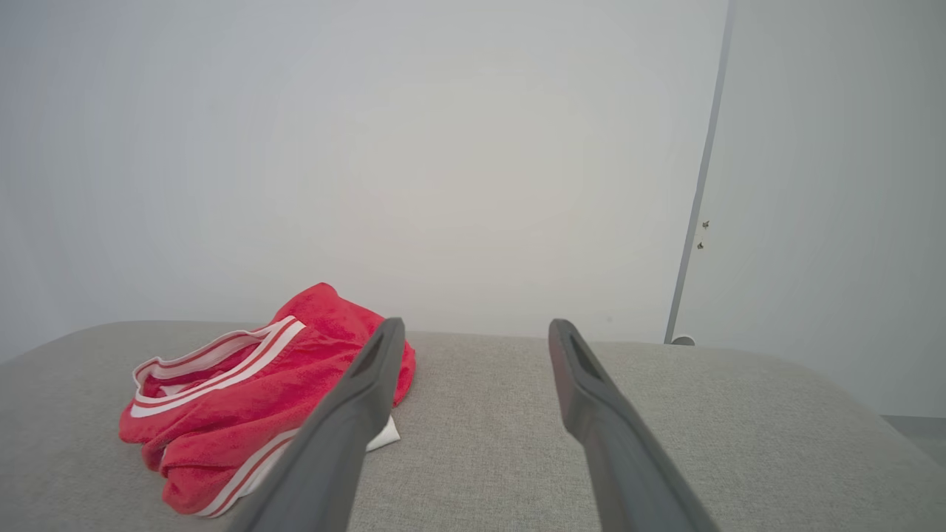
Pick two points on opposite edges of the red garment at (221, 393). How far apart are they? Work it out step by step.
Real size ≈ 16.3 cm
Endpoints: (161, 472), (298, 294)
Size in the image = sqrt((298 - 161)^2 + (472 - 294)^2) = 225 px
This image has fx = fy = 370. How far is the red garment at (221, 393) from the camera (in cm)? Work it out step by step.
Distance = focal length * real size / size in the image = 370 * 16.3 / 225 = 26.8 cm
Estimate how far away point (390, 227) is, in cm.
62.0
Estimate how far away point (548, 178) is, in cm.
57.1
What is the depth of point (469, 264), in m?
0.63
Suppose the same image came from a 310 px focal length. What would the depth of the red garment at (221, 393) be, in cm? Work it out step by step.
Distance = focal length * real size / size in the image = 310 * 16.3 / 225 = 22.5 cm
